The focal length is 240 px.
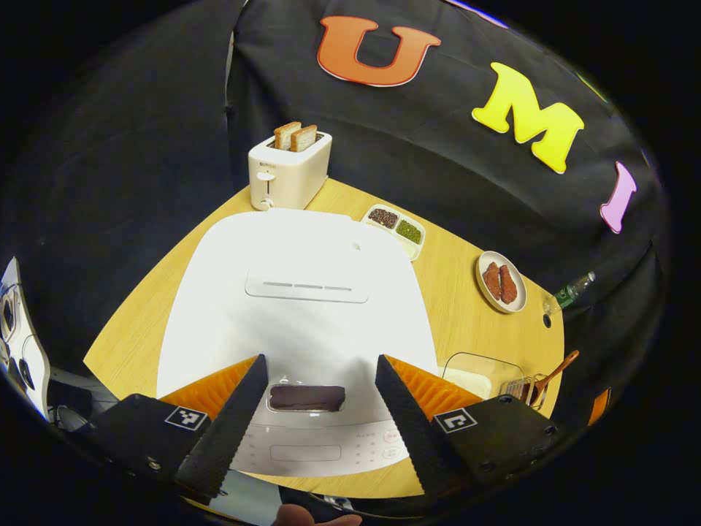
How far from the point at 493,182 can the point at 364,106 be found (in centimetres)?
41.2

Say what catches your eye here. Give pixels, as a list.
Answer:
- white rice cooker (303, 292)

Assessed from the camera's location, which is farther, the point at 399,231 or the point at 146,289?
the point at 399,231

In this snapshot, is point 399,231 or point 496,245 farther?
point 496,245

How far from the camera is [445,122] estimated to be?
0.447 m

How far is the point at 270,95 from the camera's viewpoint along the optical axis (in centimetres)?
46.2

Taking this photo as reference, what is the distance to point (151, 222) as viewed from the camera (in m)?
0.504

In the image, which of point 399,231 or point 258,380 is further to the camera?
point 399,231

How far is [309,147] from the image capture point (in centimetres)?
40.7

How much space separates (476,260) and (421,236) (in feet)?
0.546

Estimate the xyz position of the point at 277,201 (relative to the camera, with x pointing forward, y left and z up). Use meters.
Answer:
(0.416, 0.139, 0.135)

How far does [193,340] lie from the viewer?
147 millimetres

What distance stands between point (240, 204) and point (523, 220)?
0.780m

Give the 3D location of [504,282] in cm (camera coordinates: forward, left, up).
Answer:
(48.1, -37.9, -5.1)

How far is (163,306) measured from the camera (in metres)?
0.268

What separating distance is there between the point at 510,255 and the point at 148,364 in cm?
98.2

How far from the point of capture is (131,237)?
0.459m

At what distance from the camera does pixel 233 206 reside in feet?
1.434
